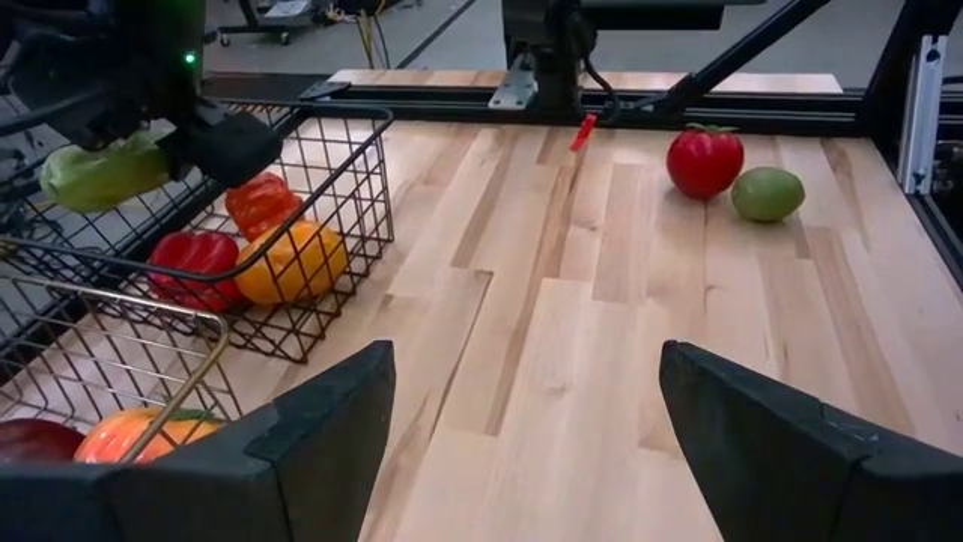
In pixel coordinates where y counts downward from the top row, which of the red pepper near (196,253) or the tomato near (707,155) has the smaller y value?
the tomato
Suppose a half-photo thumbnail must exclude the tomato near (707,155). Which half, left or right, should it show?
left
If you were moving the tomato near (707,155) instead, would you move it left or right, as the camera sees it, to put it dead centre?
left
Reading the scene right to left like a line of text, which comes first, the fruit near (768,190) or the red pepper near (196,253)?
the fruit
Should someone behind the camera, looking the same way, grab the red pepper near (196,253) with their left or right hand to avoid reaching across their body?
left
